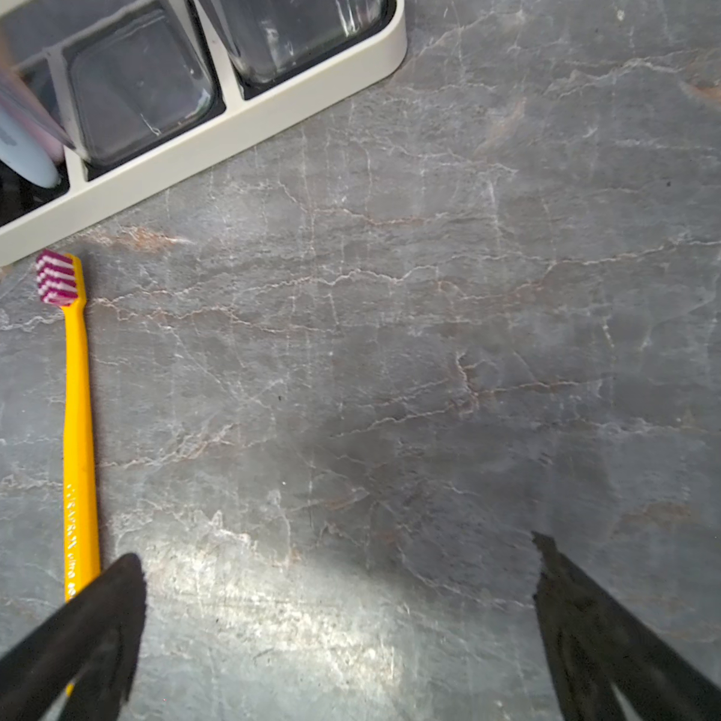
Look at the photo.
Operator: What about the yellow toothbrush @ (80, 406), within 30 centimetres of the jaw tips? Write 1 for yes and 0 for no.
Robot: 1
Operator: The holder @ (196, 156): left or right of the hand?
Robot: left
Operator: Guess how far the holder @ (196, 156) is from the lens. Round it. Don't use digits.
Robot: eighteen centimetres
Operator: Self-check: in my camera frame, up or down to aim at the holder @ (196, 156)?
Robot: up
